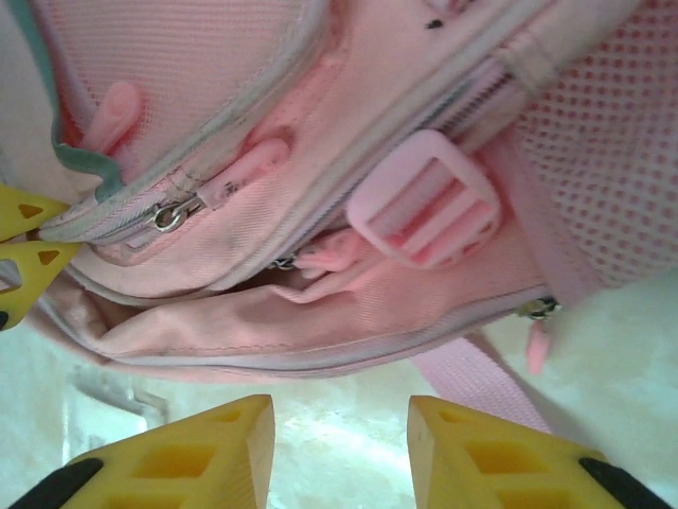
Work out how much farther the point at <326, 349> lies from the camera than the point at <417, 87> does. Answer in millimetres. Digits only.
33
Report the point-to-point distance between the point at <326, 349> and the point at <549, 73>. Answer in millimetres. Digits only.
92
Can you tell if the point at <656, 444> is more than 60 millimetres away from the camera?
yes
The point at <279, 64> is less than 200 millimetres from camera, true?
yes
